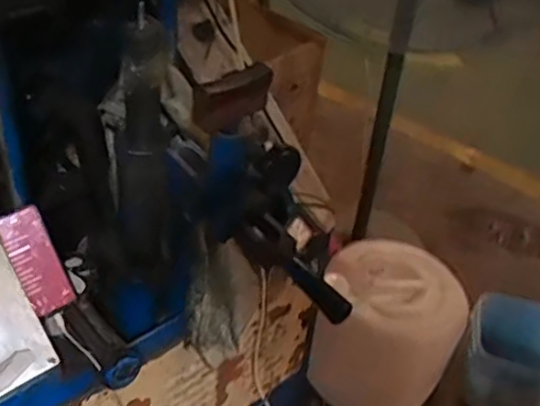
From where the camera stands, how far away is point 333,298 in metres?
0.64

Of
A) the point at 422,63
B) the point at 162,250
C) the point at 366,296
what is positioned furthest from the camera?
the point at 422,63

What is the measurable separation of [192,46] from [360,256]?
2.147ft

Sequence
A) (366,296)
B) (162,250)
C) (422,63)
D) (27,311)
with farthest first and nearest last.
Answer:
(422,63) → (366,296) → (162,250) → (27,311)

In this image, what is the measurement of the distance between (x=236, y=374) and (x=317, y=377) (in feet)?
1.39

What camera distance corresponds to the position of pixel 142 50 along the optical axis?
0.70 metres

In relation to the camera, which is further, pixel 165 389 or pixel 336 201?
pixel 336 201

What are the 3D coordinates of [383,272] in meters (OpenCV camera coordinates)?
(0.244, 0.151, 1.431)

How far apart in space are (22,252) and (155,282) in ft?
0.69

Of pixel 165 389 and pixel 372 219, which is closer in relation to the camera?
pixel 165 389

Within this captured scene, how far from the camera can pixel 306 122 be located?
1618 millimetres

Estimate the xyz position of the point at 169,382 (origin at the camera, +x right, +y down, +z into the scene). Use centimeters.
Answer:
(-15.8, 28.0, 97.4)

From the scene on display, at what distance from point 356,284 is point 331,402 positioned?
0.33m

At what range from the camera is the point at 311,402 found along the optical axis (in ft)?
5.00

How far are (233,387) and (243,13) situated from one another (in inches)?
31.26

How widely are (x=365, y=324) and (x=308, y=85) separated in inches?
20.79

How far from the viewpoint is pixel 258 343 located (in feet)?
3.57

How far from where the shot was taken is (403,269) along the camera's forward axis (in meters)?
1.44

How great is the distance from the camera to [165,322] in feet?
3.08

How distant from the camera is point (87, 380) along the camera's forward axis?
0.83 m

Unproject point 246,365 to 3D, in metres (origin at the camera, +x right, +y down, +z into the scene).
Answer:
(-0.044, 0.283, 1.109)

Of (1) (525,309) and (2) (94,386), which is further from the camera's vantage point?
(1) (525,309)

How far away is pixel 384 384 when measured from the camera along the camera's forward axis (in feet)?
4.79
